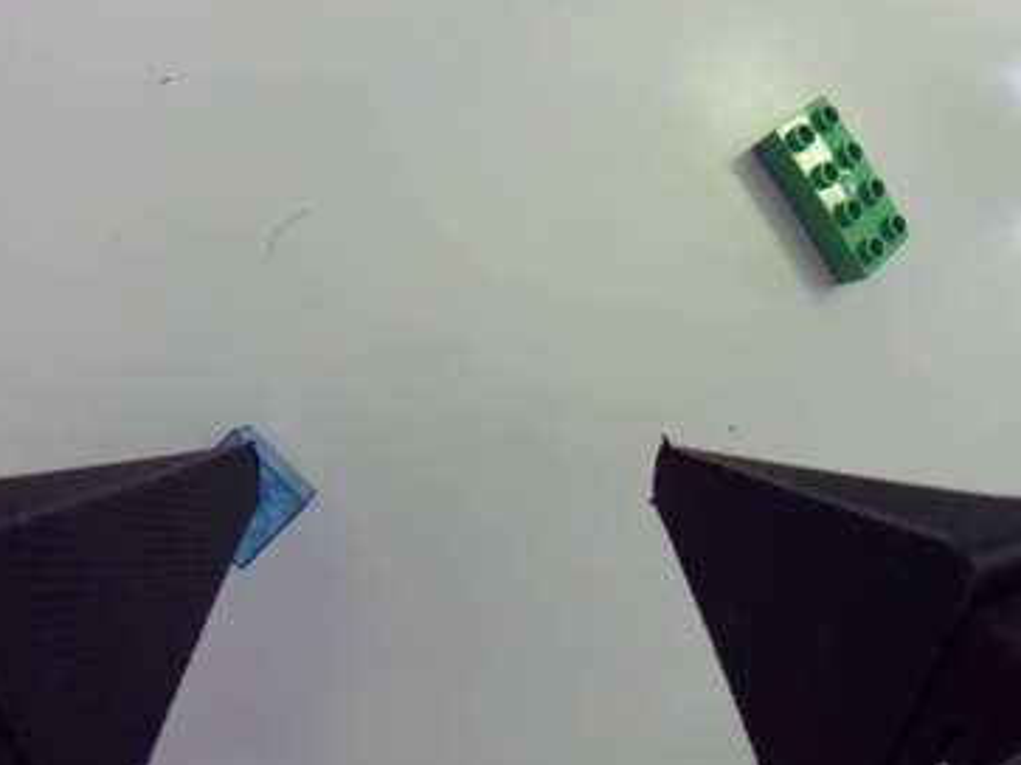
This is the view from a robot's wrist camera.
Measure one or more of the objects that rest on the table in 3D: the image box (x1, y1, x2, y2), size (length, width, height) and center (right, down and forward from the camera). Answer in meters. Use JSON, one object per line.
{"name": "green toy brick", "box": [754, 96, 908, 284], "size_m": [0.063, 0.038, 0.022], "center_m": [0.119, -0.065, 0.208]}

